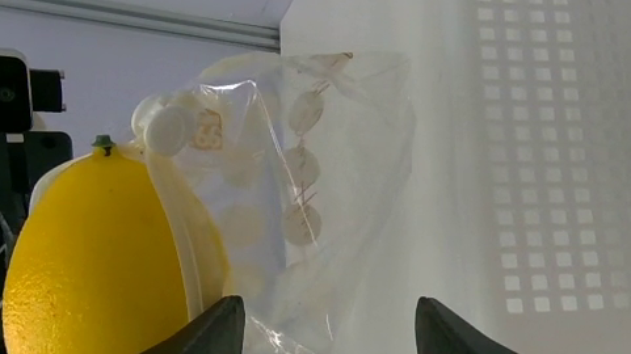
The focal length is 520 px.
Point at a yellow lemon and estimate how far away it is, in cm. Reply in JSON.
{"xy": [93, 285], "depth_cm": 14.3}
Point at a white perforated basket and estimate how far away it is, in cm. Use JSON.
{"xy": [604, 105], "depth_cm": 26.6}
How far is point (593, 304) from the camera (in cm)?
24.3
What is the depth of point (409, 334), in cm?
49.0
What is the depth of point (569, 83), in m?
0.264
